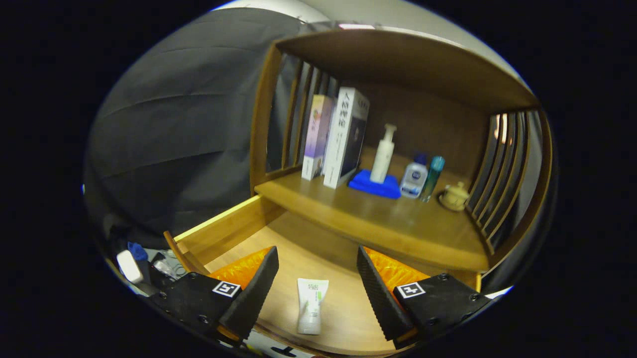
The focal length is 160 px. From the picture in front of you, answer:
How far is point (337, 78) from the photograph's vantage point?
1.449 feet

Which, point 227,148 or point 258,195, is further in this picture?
point 227,148

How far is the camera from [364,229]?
0.251 meters

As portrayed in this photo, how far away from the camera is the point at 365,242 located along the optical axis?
0.227m

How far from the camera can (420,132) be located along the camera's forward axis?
1.398 feet

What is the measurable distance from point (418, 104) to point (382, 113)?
135mm

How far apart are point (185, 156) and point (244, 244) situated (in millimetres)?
636

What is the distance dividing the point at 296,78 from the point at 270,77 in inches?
3.17

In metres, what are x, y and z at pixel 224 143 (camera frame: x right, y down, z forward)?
(-0.497, -0.245, 0.693)

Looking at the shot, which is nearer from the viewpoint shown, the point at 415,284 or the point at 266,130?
the point at 415,284

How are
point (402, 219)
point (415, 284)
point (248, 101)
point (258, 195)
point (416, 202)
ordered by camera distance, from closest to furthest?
1. point (415, 284)
2. point (402, 219)
3. point (258, 195)
4. point (416, 202)
5. point (248, 101)

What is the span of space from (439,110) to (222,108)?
3.006 ft

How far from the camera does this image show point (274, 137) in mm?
825

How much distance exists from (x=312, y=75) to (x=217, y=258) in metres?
0.536

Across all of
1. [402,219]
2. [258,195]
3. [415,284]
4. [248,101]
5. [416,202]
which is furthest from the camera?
[248,101]

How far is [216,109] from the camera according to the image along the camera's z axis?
585 millimetres

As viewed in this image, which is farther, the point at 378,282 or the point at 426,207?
the point at 426,207

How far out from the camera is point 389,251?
0.212 m

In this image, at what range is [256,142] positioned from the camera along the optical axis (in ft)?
0.972

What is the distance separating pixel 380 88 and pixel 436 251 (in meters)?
0.554

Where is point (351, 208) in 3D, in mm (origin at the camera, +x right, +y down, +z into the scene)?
(57, 51, 311)

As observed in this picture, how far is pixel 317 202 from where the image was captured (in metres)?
0.315

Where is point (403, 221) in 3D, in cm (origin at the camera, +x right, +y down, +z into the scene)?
(15.8, 8.0, 28.4)
